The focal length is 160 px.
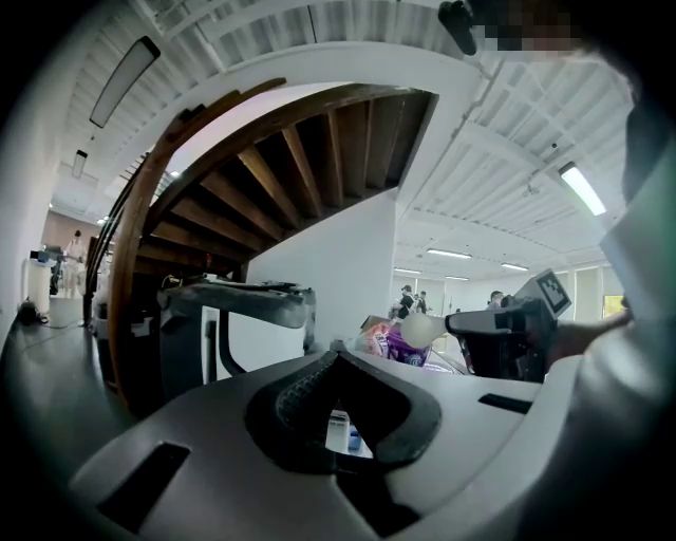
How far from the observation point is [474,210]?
2007mm

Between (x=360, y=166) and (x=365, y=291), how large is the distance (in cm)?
128.6

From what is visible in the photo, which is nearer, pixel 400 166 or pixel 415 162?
pixel 415 162

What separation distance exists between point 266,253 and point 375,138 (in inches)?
65.54

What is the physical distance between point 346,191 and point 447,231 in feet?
7.57

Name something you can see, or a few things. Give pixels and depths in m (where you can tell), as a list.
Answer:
- scoop [419, 330]: 0.187 m
- wooden staircase [264, 179]: 0.967 m
- drawer [339, 431]

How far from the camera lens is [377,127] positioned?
971 millimetres

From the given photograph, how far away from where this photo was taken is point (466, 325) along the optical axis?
0.531 feet

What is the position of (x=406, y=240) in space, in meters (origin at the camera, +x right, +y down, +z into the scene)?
(1.659, -0.768, 3.610)

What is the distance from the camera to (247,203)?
114.5cm

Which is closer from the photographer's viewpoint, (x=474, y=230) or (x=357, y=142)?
(x=357, y=142)

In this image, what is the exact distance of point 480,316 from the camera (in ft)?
0.51

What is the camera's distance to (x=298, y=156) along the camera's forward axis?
0.93 metres

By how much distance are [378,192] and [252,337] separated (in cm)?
193.0

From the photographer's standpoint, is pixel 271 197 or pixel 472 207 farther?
pixel 472 207

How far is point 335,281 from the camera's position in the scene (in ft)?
5.91

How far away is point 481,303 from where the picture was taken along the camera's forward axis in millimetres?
4127

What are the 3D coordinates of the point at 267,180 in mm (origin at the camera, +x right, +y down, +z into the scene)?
(-495, -663, 1002)
